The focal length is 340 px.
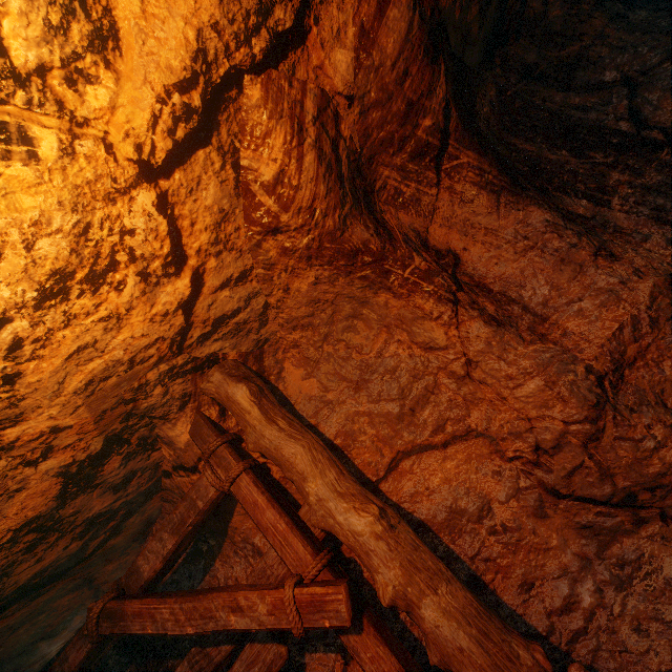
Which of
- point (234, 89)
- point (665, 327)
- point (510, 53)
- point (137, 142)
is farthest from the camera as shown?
point (510, 53)

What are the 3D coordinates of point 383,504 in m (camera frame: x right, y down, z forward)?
(0.30, 1.06, 2.10)

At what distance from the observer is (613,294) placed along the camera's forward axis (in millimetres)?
2416

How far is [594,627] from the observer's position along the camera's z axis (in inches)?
85.3

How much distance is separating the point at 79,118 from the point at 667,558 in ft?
13.4

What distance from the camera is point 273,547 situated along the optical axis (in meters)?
2.16

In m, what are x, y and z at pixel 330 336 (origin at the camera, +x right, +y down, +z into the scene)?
(-0.05, 0.00, 3.03)

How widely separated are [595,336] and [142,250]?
9.82ft

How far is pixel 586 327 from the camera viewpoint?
2424mm

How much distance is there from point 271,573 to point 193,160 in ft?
8.70

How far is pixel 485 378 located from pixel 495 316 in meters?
0.48

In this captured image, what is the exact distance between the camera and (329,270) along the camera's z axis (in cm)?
262

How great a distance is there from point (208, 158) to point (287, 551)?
2.40 m

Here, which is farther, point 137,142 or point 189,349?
point 189,349

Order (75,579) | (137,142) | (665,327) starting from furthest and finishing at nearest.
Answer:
(75,579) → (665,327) → (137,142)

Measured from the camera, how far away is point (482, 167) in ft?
8.74

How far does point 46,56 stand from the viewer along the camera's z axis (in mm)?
1266

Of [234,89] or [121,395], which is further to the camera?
[121,395]

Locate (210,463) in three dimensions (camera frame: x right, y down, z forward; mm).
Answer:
(-945, 961, 2531)

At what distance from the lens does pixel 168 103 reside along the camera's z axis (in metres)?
1.62

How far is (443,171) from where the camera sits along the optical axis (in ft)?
8.72

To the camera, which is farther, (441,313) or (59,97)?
(441,313)

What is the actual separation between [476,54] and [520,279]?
6.42 feet
